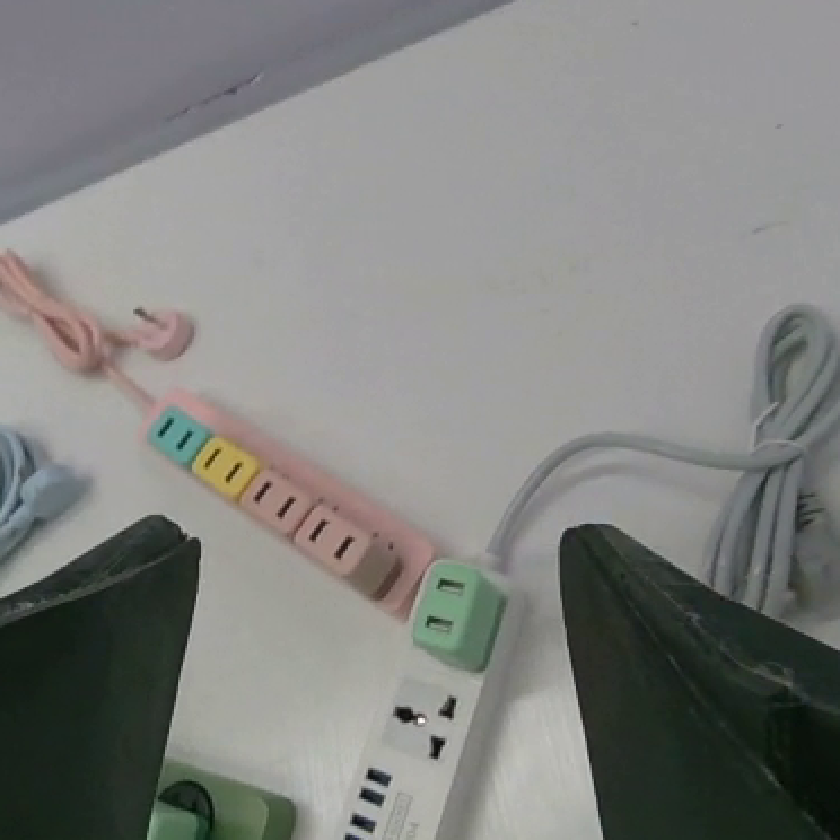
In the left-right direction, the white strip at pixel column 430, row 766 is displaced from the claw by 21 millimeters to the right.
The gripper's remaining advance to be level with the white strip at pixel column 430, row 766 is 66 millimeters.
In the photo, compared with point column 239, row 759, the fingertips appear higher.
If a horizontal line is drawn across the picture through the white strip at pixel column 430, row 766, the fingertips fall above it.
